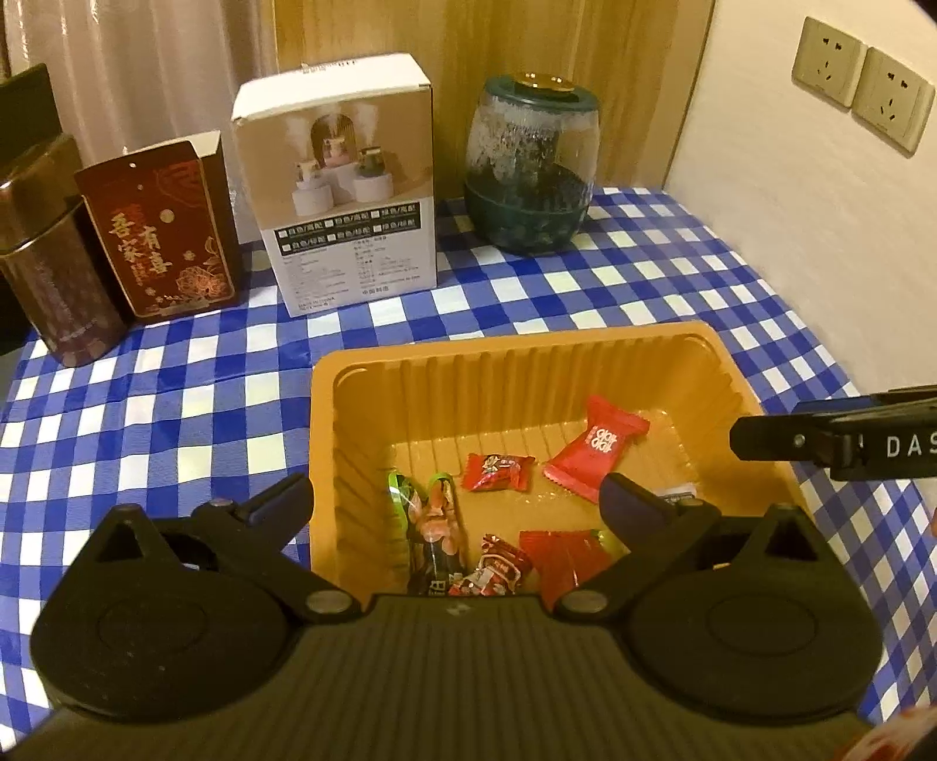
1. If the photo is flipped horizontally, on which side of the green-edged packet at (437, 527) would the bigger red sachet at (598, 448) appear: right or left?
left
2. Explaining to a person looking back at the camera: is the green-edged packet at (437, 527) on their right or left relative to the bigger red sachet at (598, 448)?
right
